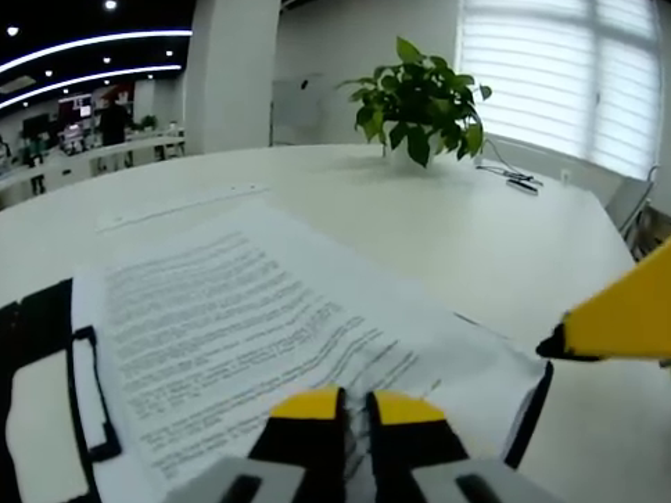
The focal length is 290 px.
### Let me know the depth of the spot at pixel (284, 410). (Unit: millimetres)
~86 mm

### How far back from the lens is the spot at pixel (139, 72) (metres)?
~4.484 m

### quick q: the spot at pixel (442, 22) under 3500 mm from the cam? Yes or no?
yes

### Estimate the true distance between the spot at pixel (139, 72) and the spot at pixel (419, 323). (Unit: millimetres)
~7446 mm

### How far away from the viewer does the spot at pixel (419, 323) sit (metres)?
~0.160 m

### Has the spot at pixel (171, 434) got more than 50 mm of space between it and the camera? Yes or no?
yes

